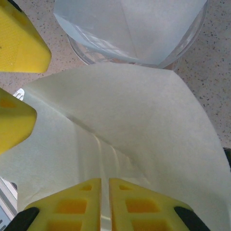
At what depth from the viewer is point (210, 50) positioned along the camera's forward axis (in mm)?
293

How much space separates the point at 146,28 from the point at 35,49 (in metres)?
0.116

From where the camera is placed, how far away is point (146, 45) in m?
0.195

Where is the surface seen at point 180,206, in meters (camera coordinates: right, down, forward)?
(0.022, 0.031, 0.064)

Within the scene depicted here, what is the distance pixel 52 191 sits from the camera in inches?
4.64

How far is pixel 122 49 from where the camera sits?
0.644ft

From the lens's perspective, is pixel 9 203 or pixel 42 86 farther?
pixel 9 203

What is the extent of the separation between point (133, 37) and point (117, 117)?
0.122m

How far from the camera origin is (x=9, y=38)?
0.098 metres

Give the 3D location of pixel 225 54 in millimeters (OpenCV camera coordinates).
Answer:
(163, -91, 290)

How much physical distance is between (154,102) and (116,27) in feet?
0.381

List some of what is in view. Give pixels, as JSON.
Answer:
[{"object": "coffee filter", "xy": [140, 125]}]

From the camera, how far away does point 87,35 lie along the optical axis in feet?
0.517

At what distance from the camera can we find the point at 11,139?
0.225ft

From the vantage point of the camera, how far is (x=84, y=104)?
107 millimetres

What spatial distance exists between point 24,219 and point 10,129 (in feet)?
0.099

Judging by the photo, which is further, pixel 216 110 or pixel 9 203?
pixel 9 203

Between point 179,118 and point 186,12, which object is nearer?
point 179,118
